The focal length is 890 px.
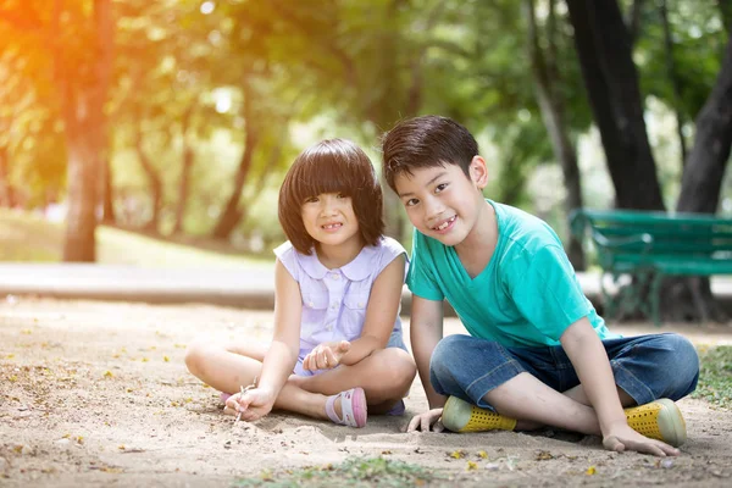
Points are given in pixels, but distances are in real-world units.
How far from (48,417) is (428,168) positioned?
1619 mm

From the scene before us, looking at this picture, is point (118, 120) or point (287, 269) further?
point (118, 120)

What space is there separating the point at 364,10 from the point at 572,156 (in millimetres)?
3878

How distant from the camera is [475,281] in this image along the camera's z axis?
3.25 metres

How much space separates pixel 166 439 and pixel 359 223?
3.66ft

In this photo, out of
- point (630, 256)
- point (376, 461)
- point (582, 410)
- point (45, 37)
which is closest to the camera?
point (376, 461)

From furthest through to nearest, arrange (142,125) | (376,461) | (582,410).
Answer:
(142,125)
(582,410)
(376,461)

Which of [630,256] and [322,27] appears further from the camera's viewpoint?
[322,27]

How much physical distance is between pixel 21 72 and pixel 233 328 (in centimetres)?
987

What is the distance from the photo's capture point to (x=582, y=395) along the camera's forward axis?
3.18 metres

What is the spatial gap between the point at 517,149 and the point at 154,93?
7.80 m

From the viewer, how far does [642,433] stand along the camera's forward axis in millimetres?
3045

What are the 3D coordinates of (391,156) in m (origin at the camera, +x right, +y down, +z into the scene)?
(0.09, -0.32, 3.24)

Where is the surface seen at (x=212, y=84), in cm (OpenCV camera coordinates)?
(-305, -317, 1775)

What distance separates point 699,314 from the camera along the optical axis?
8.08m

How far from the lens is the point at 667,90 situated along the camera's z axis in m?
13.8

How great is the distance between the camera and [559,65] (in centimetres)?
1348

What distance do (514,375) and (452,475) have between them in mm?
693

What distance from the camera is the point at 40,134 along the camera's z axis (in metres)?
16.5

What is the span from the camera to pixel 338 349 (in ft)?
10.4

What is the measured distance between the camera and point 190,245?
65.1 ft

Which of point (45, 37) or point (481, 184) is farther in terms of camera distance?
point (45, 37)

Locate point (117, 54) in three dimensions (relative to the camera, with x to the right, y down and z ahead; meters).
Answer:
(-4.39, -3.35, 15.76)
